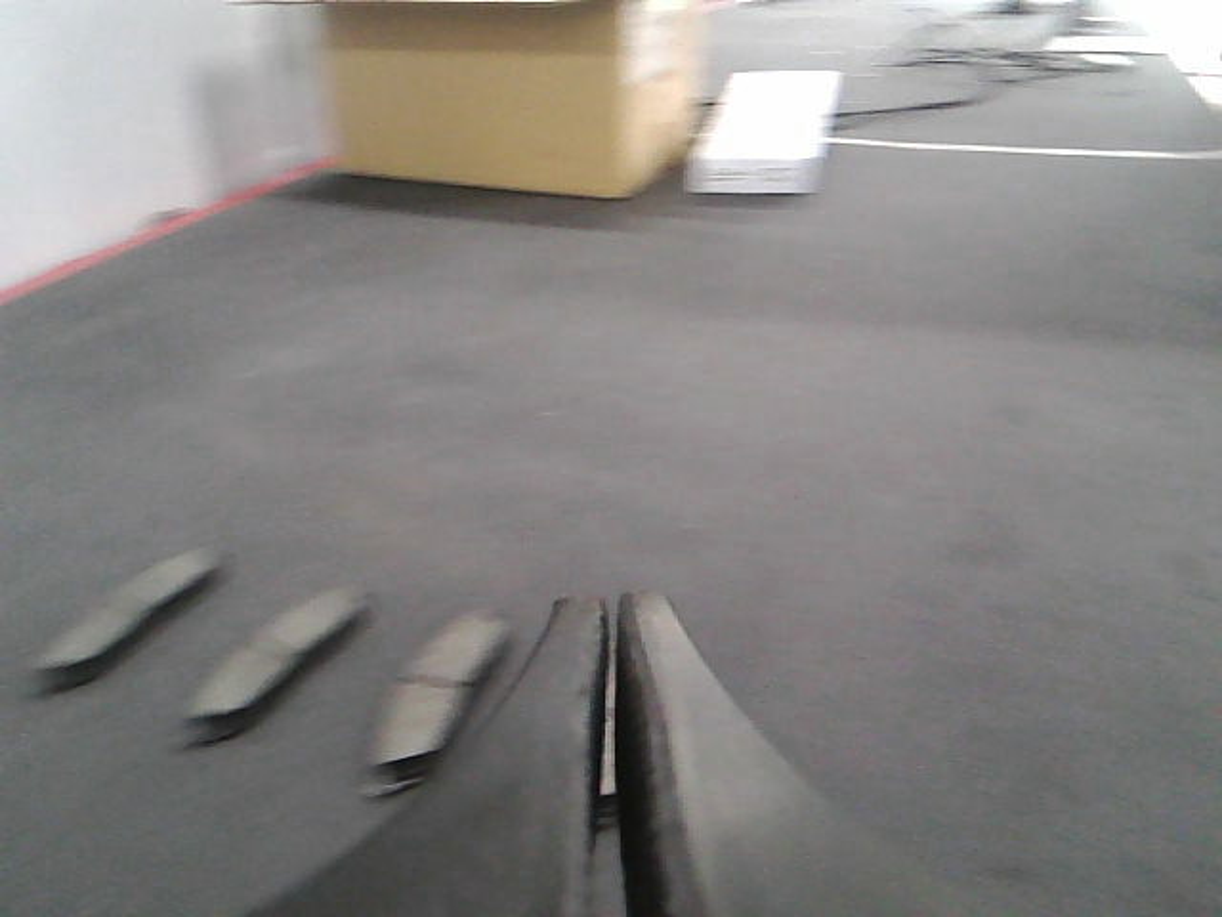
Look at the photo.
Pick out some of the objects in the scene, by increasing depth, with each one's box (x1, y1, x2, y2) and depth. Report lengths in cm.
1. cardboard box: [325, 0, 697, 197]; 115.6 cm
2. white box: [685, 71, 842, 195]; 127.9 cm
3. black cable: [834, 19, 1106, 126]; 182.6 cm

